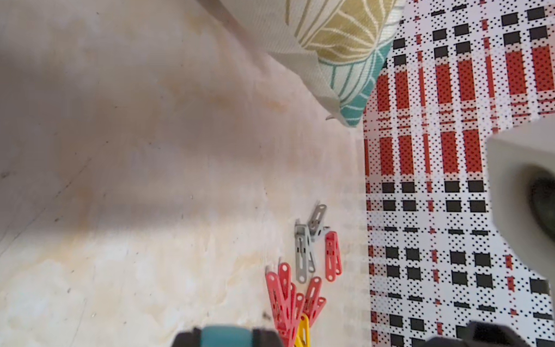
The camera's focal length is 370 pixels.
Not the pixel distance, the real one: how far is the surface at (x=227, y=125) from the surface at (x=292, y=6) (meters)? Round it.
0.12 m

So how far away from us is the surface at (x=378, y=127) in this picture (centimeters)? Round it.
75 cm

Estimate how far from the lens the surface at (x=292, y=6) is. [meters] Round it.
0.21 m

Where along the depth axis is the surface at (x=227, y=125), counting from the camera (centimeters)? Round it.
30 cm

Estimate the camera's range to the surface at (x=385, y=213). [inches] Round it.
29 in

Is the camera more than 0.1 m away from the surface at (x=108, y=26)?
yes

